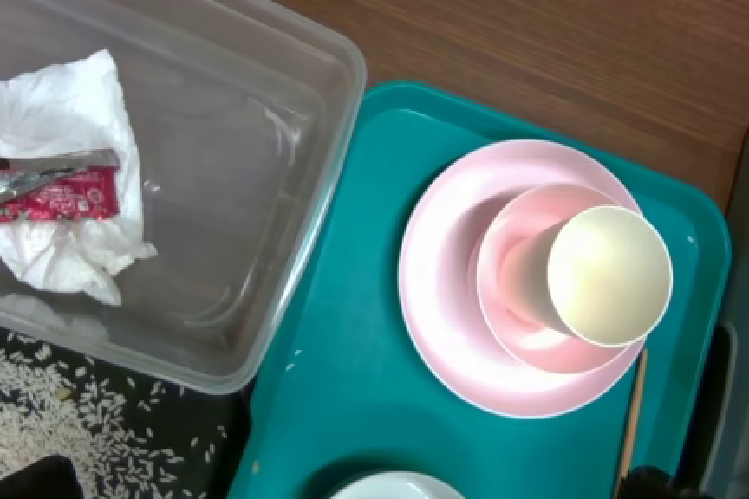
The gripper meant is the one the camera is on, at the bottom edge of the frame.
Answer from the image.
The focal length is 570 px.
Q: Where is the white napkin located at (51, 113) vertically relative to where my hand is pointing, in the wrist camera image?
A: 2.2 cm up
Q: How far does the TCP still need to travel forward to reach the level of the white napkin located at (51, 113)?
A: ~25.9 cm
Q: How much does the wrist need to advance for the fingertips to be even with the teal tray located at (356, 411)?
A: ~23.1 cm
Q: what sideways move puts the gripper in line with the white napkin located at (51, 113)?
A: 17.2 cm left
